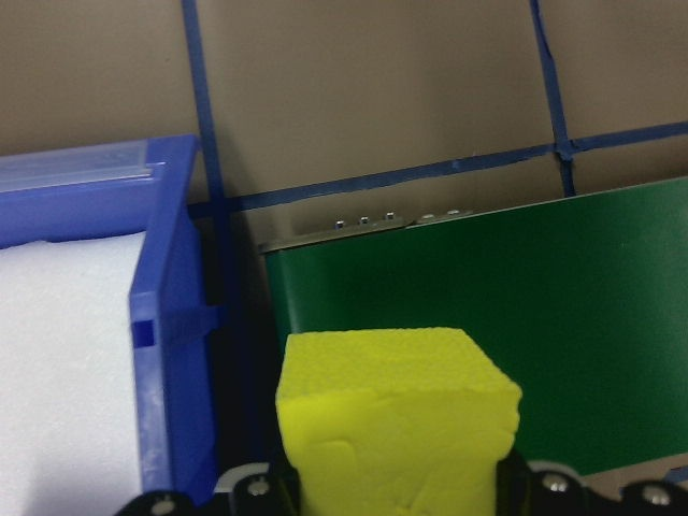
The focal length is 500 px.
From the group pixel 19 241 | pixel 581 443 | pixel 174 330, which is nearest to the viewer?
pixel 174 330

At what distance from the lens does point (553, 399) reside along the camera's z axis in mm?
271

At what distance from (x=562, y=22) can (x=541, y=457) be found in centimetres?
29.6

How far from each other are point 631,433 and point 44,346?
34.0 cm

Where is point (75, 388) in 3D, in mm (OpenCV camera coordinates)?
(-163, 78, 296)

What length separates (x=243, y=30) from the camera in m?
0.35

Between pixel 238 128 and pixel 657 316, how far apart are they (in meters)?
0.28

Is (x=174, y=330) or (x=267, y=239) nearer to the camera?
(x=174, y=330)

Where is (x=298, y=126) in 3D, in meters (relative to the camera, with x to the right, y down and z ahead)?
(-0.035, -0.092, 0.345)

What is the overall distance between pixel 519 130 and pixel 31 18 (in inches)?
13.74

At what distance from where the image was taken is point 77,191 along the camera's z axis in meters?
0.27

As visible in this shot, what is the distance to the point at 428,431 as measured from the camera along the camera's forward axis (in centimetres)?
13.9

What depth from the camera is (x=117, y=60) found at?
0.34 meters

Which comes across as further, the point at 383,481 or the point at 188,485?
the point at 188,485

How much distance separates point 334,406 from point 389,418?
1.6 centimetres

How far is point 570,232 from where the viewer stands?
0.911 feet

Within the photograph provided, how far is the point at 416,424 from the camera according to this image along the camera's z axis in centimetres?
13.8

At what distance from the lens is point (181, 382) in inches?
9.16

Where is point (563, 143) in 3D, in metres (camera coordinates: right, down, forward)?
(0.153, -0.082, 0.352)

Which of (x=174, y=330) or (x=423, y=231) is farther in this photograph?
(x=423, y=231)

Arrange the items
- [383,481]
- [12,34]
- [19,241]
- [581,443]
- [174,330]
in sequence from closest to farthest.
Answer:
[383,481] < [174,330] < [581,443] < [19,241] < [12,34]

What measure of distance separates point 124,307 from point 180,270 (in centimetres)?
7.1

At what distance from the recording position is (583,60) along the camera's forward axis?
0.36 m
